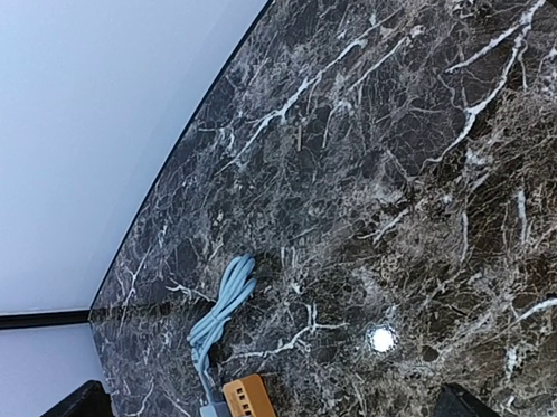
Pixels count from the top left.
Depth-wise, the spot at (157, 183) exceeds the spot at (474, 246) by 37.2 cm.
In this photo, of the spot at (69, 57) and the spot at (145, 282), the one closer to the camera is the spot at (69, 57).
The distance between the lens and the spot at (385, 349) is 34.5 cm.
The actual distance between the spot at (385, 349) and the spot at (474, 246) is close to 13.2 cm.
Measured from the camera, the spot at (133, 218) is 77.1 cm away.
